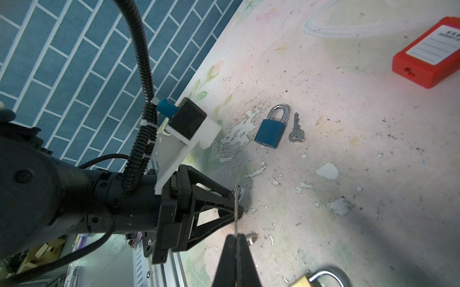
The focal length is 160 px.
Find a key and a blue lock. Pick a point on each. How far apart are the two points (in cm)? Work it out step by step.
Key: at (296, 135), depth ≈ 21.6 cm
Blue lock: at (272, 128), depth ≈ 23.1 cm
Gap in the image plane ≈ 3.1 cm
Depth gap = 23.1 - 21.6 = 1.5 cm
Total distance = √(gap in the image plane² + depth gap²) = √(3.1² + 1.5²) = 3.4 cm
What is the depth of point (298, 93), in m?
0.241
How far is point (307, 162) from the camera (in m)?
0.197
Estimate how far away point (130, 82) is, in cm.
50.3
